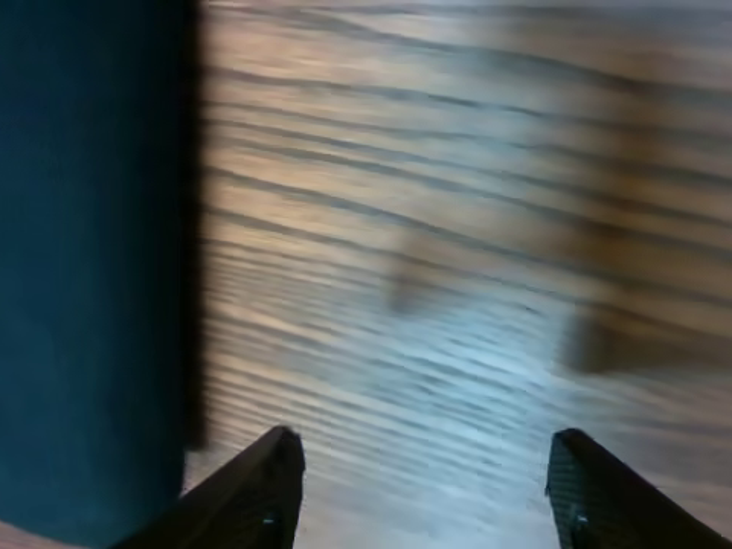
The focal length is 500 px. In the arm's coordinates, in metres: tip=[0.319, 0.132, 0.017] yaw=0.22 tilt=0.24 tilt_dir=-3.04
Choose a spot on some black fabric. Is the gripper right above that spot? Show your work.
Black fabric: at (64, 121)
Going straight down, the gripper lands at: (450, 376)
Error right in the picture ≈ -0.082 m
Error up in the picture ≈ 0.057 m
Picture right, in the arm's axes = (cos(yaw), sin(yaw)) = (cos(0.22), sin(0.22)) = (0.976, 0.218)
Picture up, in the arm's axes = (-sin(yaw), cos(yaw)) = (-0.218, 0.976)
Move = error right × picture right + error up × picture up = -0.082 × (0.976, 0.218) + 0.057 × (-0.218, 0.976) = (-0.092, 0.038) m
Goal = tip + move = (0.319, 0.132) + (-0.092, 0.038) = (0.227, 0.170) m
Distance to move = √((-0.092)² + 0.038²) = 0.100 m
Lined up (within 0.02 m)? 0.100 ≥ 0.02, so no
